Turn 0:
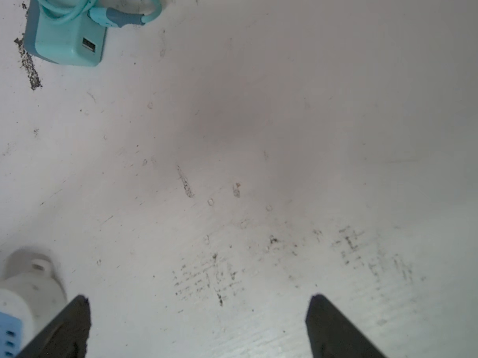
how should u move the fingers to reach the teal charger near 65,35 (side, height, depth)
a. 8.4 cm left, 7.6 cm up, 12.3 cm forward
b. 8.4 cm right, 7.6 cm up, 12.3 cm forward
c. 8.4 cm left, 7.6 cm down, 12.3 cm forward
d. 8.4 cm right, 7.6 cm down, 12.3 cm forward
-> a. 8.4 cm left, 7.6 cm up, 12.3 cm forward
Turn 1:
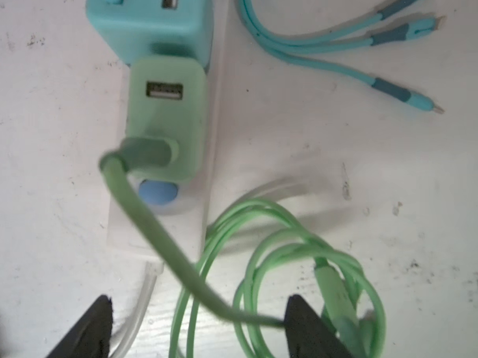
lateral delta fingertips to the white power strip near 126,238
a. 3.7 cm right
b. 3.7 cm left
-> b. 3.7 cm left
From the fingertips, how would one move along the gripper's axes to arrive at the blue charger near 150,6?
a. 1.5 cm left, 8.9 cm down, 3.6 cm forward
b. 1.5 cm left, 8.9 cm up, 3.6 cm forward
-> b. 1.5 cm left, 8.9 cm up, 3.6 cm forward
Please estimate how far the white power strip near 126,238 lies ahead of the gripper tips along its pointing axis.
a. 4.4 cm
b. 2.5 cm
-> a. 4.4 cm
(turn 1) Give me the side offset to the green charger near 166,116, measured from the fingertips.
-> 1.0 cm left
